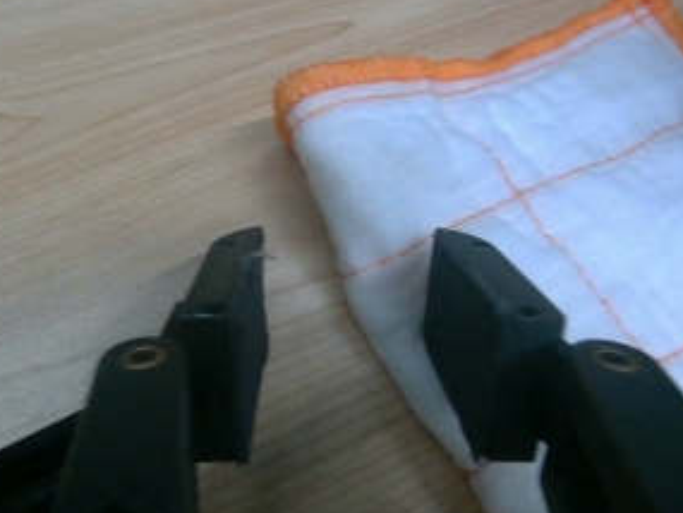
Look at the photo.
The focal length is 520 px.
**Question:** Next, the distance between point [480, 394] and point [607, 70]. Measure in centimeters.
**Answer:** 12.3

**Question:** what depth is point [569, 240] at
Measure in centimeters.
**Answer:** 10.9

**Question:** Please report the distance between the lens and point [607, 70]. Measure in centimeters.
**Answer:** 15.6

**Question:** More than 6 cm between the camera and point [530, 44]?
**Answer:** yes

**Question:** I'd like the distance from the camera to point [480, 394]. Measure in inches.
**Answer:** 3.0

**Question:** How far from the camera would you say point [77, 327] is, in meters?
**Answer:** 0.102

